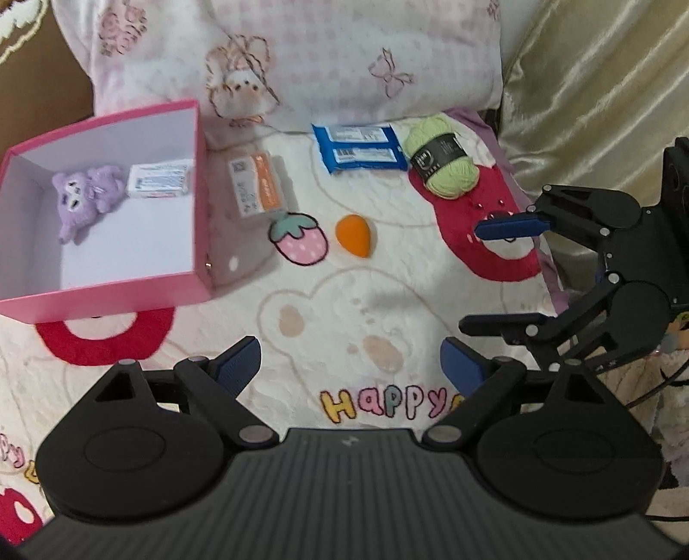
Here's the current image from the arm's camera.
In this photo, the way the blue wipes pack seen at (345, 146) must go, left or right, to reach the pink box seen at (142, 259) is left.
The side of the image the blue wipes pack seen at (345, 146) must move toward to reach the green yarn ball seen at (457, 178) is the right.
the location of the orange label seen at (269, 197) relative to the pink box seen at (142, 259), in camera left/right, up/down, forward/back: 15.2 centimeters to the right, 7.1 centimeters up and 3.4 centimeters forward
